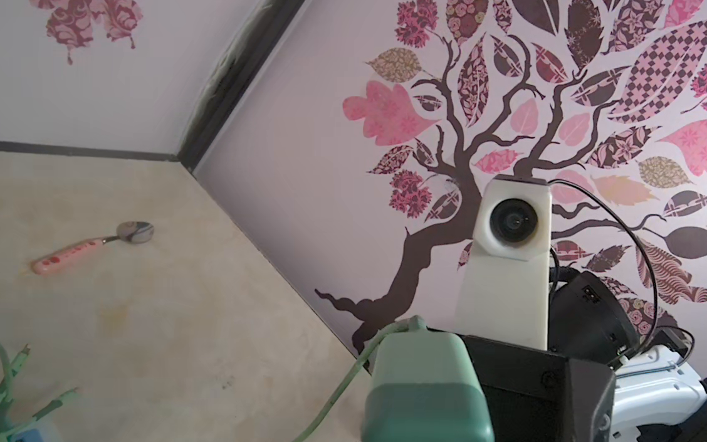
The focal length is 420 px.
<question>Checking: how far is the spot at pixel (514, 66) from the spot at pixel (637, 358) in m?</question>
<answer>Approx. 0.527 metres</answer>
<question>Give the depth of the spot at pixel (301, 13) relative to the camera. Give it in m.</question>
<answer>Approx. 0.884 metres</answer>
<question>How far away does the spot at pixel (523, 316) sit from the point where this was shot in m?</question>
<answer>Approx. 0.199 metres</answer>
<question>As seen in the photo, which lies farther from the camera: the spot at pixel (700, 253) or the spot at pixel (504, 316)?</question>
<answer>The spot at pixel (700, 253)</answer>
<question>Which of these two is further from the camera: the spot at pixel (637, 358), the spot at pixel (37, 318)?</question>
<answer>The spot at pixel (37, 318)</answer>
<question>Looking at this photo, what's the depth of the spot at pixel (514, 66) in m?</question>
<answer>Approx. 0.739 metres</answer>
